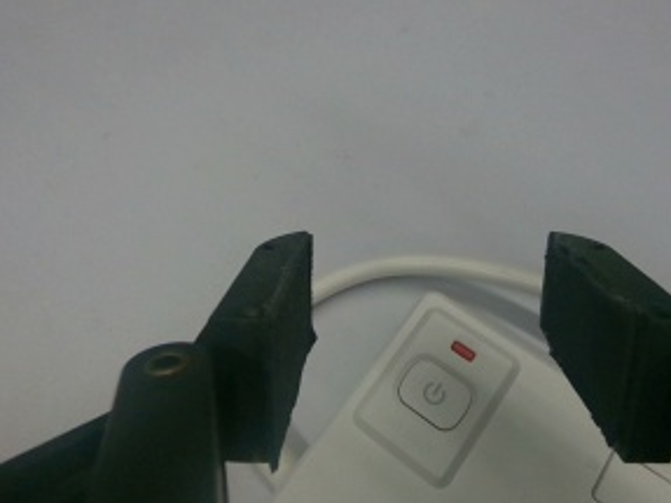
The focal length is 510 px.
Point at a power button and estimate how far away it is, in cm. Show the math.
Pixel: (433, 391)
Opposite edges: (407, 375), (464, 412)
Size in the image = sqrt((464 - 407)^2 + (412 - 375)^2) = 68 px
Physical size: about 1.7 cm
Distance = focal length * physical size / size in the image = 510 * 1.7 / 68 = 12.8 cm
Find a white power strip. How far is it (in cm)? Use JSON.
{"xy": [461, 441], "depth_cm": 12.4}
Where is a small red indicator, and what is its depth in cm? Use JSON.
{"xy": [461, 349], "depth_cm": 13.4}
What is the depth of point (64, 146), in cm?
21.5
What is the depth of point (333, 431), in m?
0.129
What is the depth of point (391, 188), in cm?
19.0
